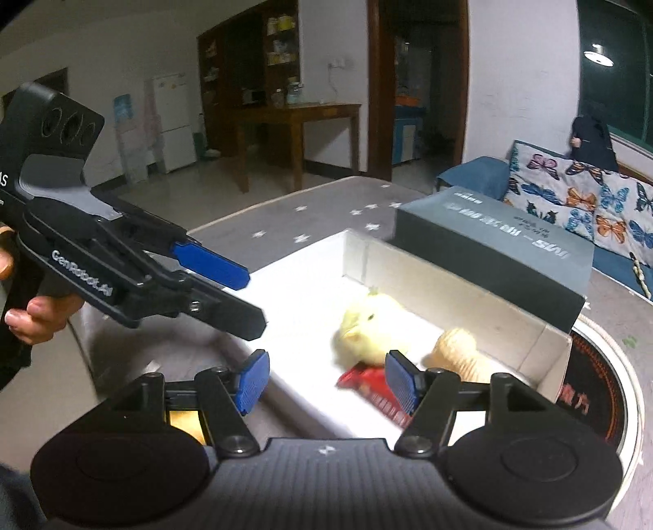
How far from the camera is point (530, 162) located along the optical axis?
1398 millimetres

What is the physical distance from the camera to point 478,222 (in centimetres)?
37.2

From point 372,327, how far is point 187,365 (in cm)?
18.5

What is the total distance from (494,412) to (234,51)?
484.5 centimetres

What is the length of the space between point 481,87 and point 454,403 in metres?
2.254

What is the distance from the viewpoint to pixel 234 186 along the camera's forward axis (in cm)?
285.1

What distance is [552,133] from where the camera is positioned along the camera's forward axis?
4.507ft

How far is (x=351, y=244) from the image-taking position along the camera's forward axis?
1.147 feet

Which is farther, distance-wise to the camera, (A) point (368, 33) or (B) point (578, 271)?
(A) point (368, 33)

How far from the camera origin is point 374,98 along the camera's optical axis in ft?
7.212

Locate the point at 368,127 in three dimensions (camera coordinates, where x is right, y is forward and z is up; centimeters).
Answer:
(37.5, 238.2, 130.9)

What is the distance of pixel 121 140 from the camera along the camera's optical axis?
327.5 centimetres

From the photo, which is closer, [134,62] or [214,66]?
[134,62]

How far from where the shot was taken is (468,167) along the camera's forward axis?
1.328m

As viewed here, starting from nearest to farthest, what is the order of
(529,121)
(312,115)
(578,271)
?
(578,271) < (529,121) < (312,115)

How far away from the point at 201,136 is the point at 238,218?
442.5 cm

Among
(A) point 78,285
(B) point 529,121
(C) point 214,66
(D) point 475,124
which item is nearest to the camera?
(A) point 78,285

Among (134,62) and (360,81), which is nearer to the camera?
(360,81)

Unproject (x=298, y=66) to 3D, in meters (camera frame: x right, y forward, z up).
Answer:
(-0.265, 2.516, 2.144)

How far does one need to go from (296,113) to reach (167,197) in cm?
168.2

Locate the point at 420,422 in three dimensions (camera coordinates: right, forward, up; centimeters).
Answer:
(2.3, 6.5, -3.4)

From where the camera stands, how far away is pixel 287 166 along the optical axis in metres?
3.291

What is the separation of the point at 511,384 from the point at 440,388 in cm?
2.3
